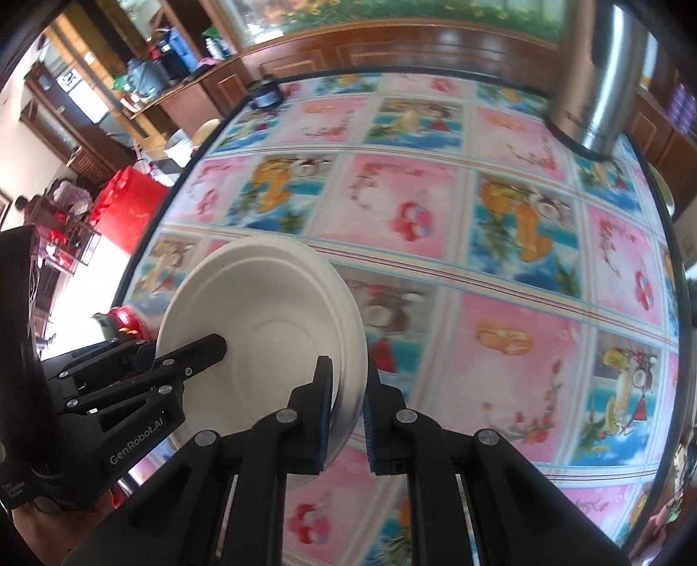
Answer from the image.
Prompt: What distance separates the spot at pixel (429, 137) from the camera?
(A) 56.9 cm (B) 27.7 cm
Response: (B) 27.7 cm

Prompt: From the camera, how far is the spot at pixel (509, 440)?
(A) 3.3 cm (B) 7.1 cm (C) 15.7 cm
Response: (C) 15.7 cm

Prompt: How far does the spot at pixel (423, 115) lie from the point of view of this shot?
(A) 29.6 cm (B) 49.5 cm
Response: (A) 29.6 cm

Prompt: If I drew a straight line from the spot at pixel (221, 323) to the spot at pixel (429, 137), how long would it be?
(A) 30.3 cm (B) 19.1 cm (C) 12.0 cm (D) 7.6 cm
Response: (A) 30.3 cm

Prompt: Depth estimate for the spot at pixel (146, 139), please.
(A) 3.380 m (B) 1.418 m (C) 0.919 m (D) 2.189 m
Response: (B) 1.418 m

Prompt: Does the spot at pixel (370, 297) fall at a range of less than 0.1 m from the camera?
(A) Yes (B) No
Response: (B) No

